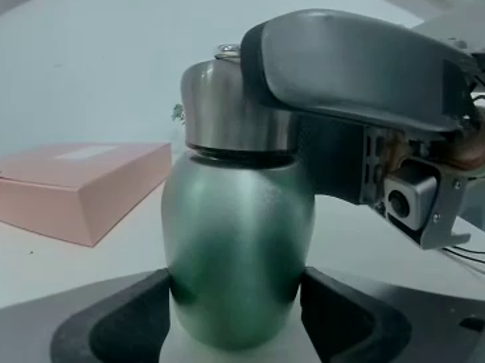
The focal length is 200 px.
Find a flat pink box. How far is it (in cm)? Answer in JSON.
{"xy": [64, 185], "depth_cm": 14.1}
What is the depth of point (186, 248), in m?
0.067
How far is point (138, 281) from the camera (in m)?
0.066
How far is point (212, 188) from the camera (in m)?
0.062
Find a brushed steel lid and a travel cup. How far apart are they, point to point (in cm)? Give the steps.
Brushed steel lid: pixel (222, 116), depth ≈ 6.0 cm
Travel cup: pixel (237, 248), depth ≈ 6.2 cm
Difference in the image plane ≈ 4.2 cm
Depth difference = 6.2 − 6.0 = 0.2 cm
Total distance = √(difference in the image plane² + depth difference²) = √(4.2² + 0.2²) = 4.2 cm
